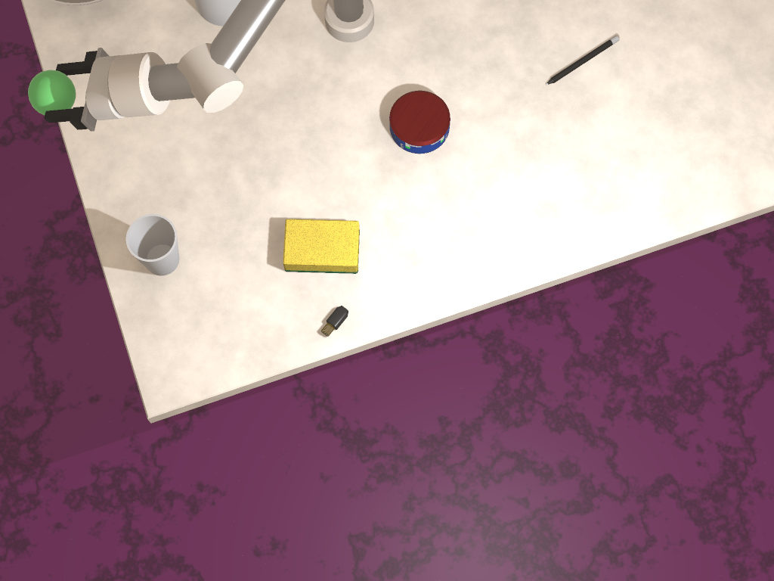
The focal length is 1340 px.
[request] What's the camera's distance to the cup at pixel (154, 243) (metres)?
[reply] ~1.83 m
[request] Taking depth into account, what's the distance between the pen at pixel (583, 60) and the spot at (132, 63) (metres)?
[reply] ~0.68 m
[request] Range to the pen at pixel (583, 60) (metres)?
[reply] ~1.92 m
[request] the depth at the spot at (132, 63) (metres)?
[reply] ~1.56 m
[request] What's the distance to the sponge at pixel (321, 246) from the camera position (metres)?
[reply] ~1.80 m
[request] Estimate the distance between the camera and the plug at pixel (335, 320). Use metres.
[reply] ~1.79 m
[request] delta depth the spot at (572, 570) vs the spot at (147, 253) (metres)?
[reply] ~0.63 m
